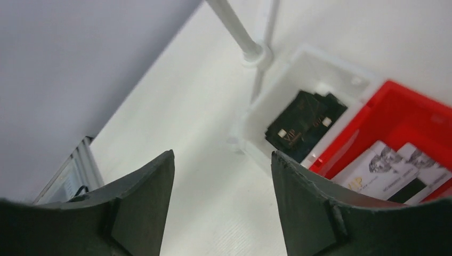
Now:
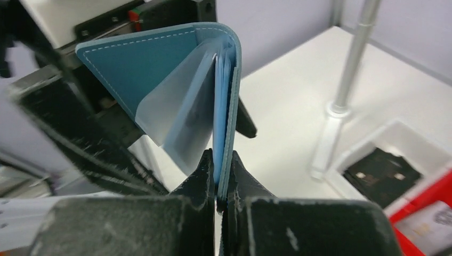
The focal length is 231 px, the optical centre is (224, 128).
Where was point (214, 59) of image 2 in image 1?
out of view
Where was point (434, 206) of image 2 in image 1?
[369, 151]
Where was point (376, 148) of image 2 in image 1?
[299, 92]
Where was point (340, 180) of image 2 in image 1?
[252, 149]
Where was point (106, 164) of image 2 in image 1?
out of view
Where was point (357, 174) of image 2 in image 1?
[279, 133]
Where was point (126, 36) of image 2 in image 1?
out of view
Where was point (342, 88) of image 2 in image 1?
[231, 31]
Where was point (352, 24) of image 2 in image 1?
out of view
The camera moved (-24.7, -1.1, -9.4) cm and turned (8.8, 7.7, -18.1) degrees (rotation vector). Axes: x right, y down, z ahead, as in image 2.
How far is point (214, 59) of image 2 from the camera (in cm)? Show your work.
Match in image 1: out of view, so can't triangulate
Depth ≈ 11.0 cm
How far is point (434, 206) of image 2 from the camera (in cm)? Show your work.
Match in image 1: (369, 151)
Lens distortion: small
Corrected for the turn = (369, 151) rotated by (-8.8, -7.7, 18.1) degrees = (315, 223)
Shift in x = 315 − 434 = -119 px
Pixels from centre = 315 − 224 = 91 px
Depth = (focal length × move right − pixels from centre × move ahead) / shift = (231 × (-24.7) − 91 × (-9.4)) / (-119) = (-5705.7 − (-855.4)) / (-119) = -4850.3 / (-119) = 40.8 cm
